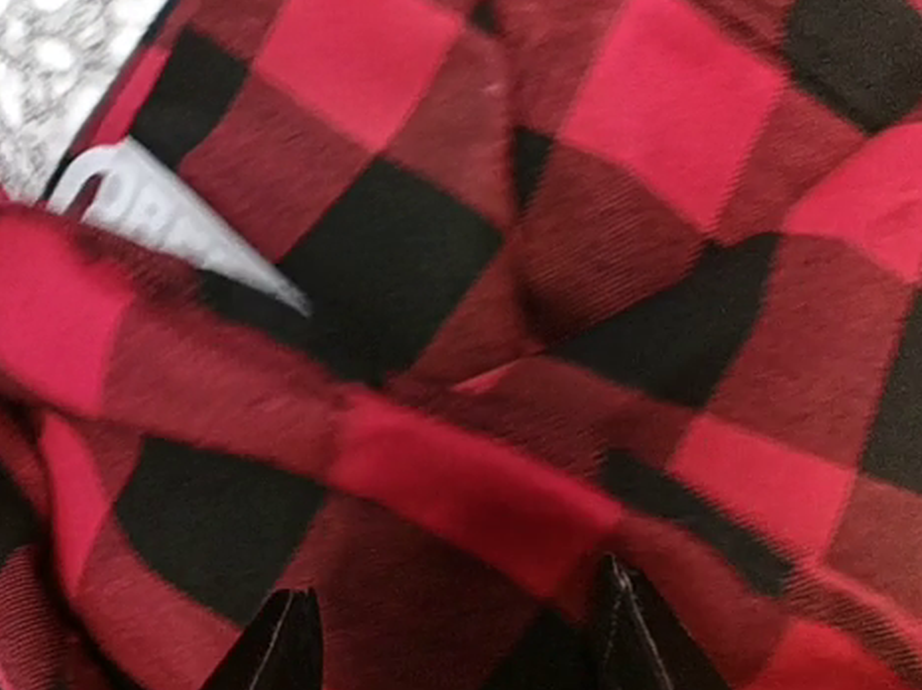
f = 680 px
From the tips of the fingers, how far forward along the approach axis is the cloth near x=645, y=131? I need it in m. Looks like 0.072m.
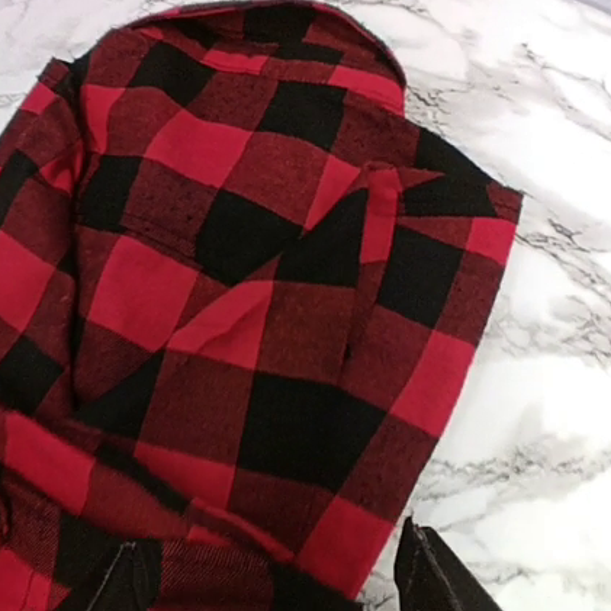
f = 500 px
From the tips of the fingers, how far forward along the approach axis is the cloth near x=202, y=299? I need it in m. Looks like 0.131m.
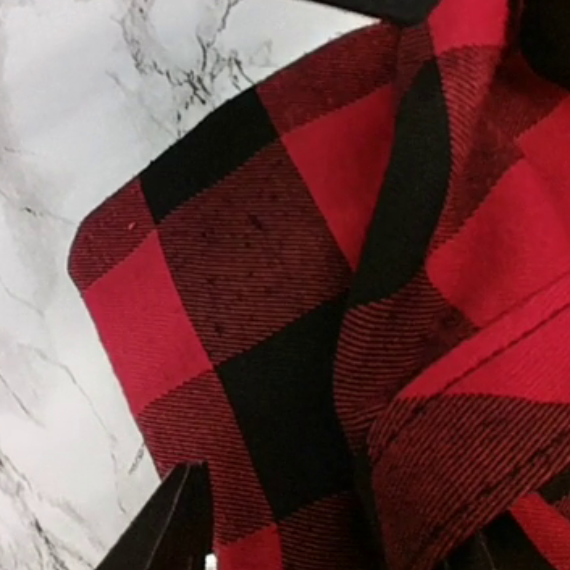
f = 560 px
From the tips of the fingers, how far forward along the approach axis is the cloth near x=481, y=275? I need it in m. Looks like 0.013m.
